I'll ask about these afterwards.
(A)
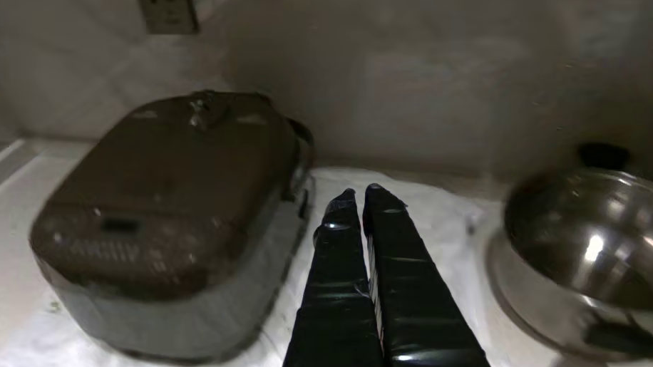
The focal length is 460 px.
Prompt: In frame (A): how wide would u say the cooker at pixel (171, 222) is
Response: around 11.4 inches

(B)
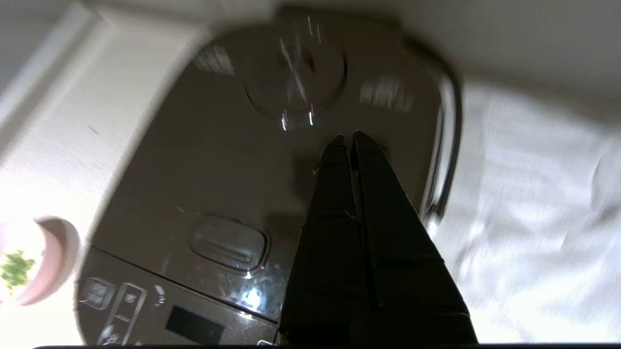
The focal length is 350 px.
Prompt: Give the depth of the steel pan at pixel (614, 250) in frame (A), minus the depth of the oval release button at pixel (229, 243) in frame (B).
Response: 14.7 inches

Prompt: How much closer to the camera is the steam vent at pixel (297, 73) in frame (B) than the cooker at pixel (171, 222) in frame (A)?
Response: 6.9 inches

